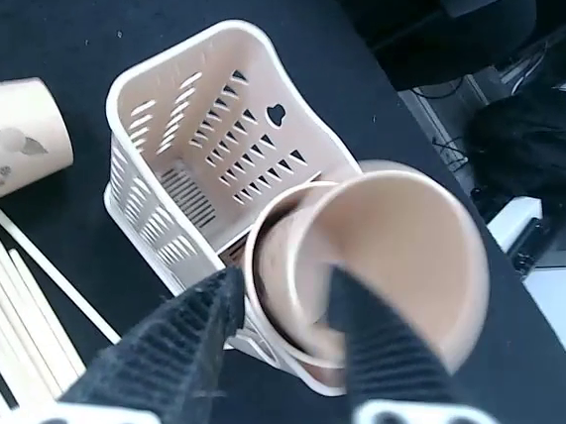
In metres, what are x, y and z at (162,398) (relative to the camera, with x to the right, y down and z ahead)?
(-0.022, 0.035, 0.084)

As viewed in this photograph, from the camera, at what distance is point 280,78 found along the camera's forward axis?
21.0 cm

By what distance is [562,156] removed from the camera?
1011mm

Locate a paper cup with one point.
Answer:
[401, 232]

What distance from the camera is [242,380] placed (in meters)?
0.32

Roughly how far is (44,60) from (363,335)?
29.2cm

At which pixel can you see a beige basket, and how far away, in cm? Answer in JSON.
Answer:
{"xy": [193, 124], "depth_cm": 27.9}

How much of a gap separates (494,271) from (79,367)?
14.00 inches

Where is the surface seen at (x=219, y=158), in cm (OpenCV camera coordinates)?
(-4.2, -3.6, 29.8)

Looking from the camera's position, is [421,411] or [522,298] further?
[522,298]

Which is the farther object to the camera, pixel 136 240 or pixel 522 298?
pixel 522 298

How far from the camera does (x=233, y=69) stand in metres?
0.23

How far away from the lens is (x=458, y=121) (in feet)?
4.01

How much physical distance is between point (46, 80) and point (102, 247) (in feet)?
0.38

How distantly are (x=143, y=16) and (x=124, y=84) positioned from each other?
18.6 cm

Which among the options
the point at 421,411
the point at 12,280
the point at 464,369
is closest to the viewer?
the point at 421,411

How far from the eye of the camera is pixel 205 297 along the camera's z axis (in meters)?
0.12

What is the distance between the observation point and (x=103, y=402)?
0.08 metres

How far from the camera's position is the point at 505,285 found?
42.8 cm
